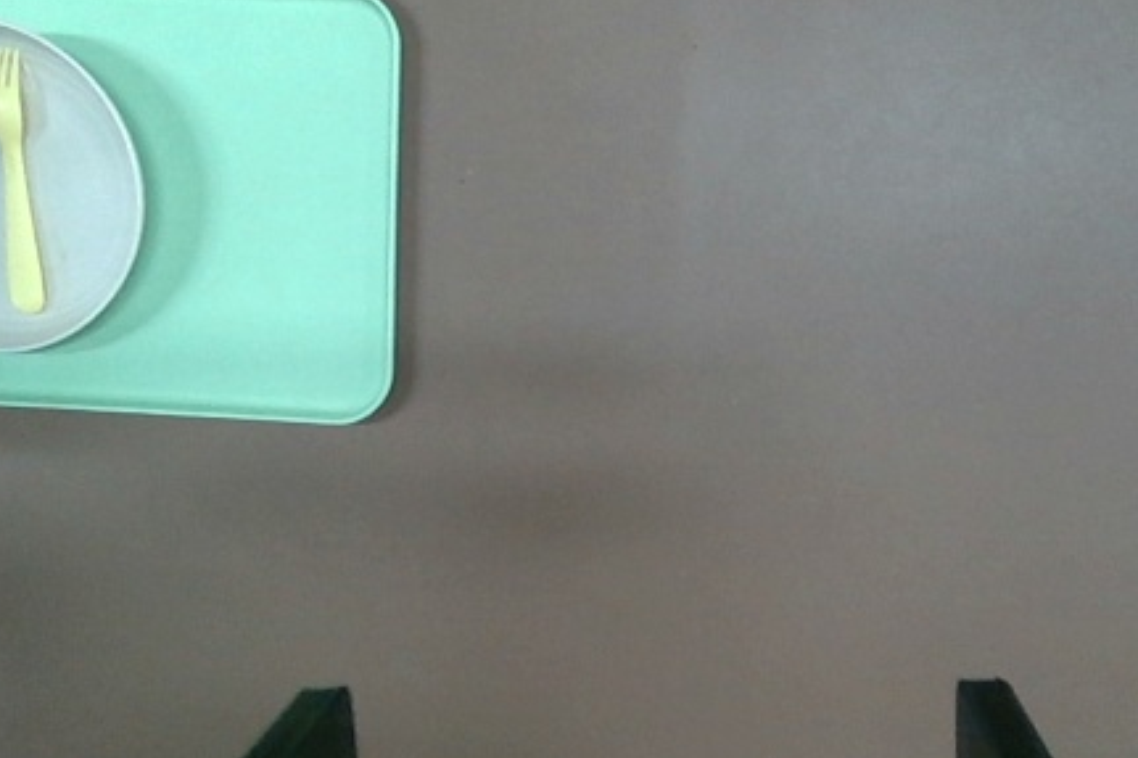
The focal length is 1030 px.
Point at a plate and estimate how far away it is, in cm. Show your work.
Location: (80, 157)
Endpoints: (9, 27), (9, 349)
Apparent span = 349 - 27 = 322 px
Real span ~ 19.8 cm
Depth = focal length * real span / apparent span = 1030 * 19.8 / 322 = 63.3 cm
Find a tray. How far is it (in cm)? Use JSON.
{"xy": [257, 91], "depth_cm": 62.0}
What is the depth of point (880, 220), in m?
0.622
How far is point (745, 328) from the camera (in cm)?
63.1
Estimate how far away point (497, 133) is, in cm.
62.2
